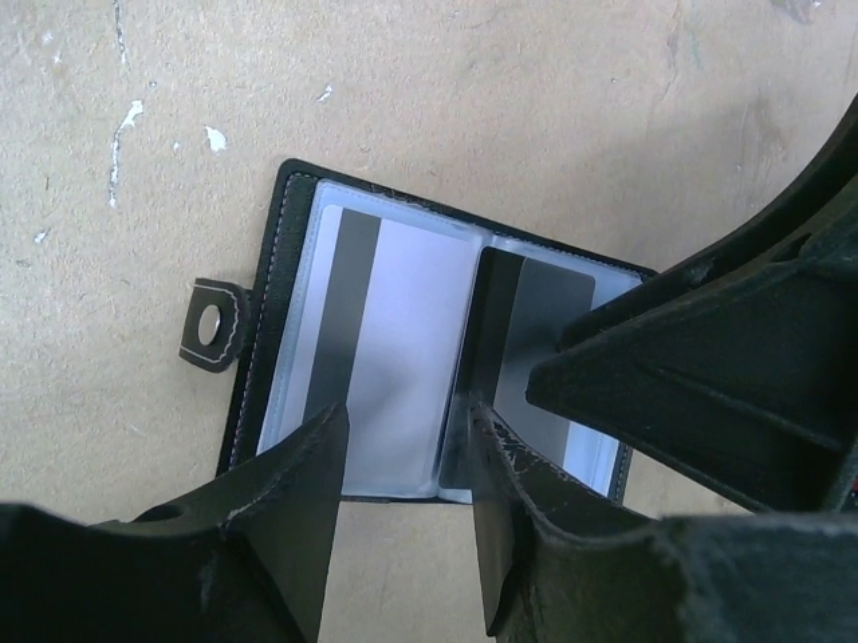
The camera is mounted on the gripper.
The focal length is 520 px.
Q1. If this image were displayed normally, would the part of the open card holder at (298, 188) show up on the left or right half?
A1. left

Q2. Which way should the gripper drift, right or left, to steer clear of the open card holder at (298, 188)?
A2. right

